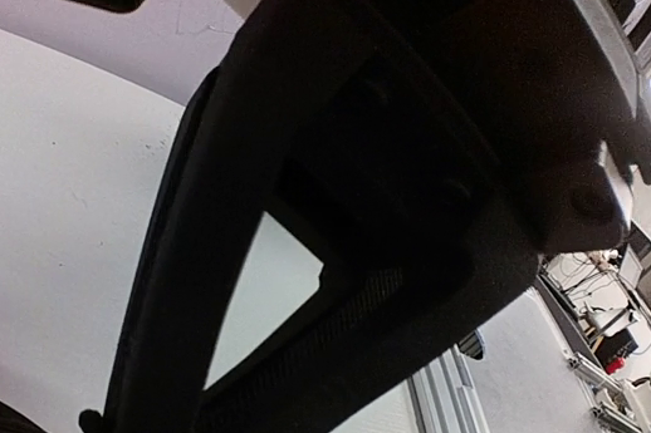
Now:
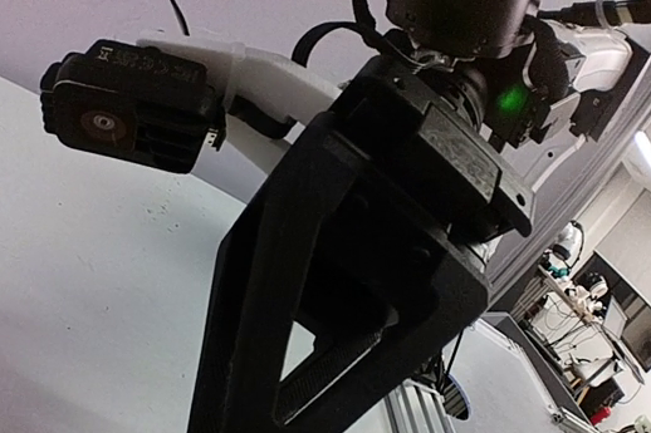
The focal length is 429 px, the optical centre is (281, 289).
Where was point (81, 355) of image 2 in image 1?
[72, 291]
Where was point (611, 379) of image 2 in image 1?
[625, 330]
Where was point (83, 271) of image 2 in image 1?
[77, 207]
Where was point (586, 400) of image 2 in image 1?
[600, 350]
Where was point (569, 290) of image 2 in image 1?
hidden
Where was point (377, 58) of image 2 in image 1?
moved
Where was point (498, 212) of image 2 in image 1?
moved
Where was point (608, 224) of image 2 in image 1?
hidden
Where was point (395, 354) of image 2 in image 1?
moved
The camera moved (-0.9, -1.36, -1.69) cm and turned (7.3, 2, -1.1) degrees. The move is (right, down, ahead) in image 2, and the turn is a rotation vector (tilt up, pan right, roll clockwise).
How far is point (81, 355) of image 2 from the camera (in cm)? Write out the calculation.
In image 1: (72, 291)
Lens distortion: too large to triangulate
Estimated depth ~ 26.4 cm
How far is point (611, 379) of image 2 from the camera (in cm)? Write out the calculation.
In image 1: (625, 330)
Lens distortion: too large to triangulate
Estimated depth ~ 301.8 cm
